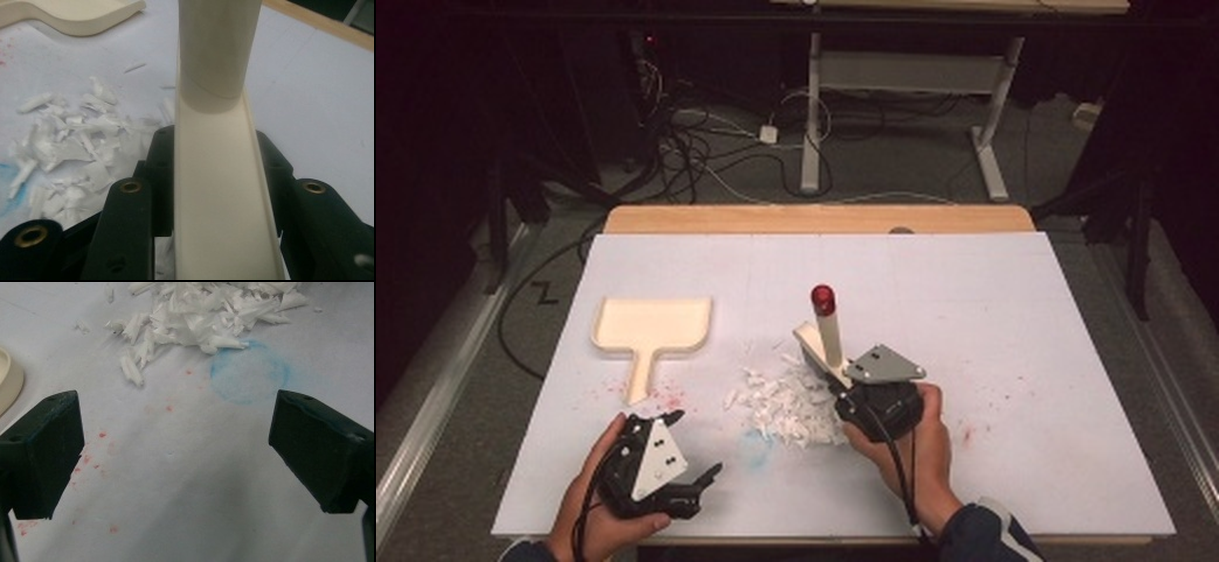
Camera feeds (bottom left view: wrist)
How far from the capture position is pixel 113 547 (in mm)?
122

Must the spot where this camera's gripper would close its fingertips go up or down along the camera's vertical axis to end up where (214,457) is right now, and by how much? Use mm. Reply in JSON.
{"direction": "down", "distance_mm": 23}

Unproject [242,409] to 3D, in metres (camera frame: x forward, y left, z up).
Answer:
(0.146, -0.031, 0.007)

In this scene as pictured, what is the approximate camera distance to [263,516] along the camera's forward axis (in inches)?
4.59

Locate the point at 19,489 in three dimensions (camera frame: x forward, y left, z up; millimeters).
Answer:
(67, 47, -19)

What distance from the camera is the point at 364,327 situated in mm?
155

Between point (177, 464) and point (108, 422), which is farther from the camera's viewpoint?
point (108, 422)

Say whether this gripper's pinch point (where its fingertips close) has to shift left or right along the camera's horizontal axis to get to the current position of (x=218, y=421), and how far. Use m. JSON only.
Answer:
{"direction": "right", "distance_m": 0.023}

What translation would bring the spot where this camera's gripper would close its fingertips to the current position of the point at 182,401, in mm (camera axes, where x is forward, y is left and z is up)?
(49, -2, 8)

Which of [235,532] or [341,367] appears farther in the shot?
[341,367]

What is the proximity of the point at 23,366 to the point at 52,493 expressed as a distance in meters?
0.188

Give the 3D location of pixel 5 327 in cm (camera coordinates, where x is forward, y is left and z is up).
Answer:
(25.7, 19.7, 10.2)

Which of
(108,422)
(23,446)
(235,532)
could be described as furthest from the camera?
(108,422)

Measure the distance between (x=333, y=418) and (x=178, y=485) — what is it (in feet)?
0.257

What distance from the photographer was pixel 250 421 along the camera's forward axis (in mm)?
141

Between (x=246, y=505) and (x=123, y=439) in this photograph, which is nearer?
(x=246, y=505)

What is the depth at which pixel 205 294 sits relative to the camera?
0.666 feet

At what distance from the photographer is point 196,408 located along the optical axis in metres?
0.152

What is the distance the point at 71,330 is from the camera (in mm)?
223

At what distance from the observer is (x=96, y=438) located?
15.7 centimetres

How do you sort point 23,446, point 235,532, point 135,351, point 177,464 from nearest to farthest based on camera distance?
point 23,446 → point 235,532 → point 177,464 → point 135,351

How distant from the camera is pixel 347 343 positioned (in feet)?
0.500

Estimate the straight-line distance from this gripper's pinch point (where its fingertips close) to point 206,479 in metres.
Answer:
0.043

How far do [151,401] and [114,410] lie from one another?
2.5 centimetres

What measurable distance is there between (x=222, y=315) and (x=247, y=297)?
0.85 inches

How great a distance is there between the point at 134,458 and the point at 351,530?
0.347ft

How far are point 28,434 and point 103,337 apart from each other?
0.161 metres
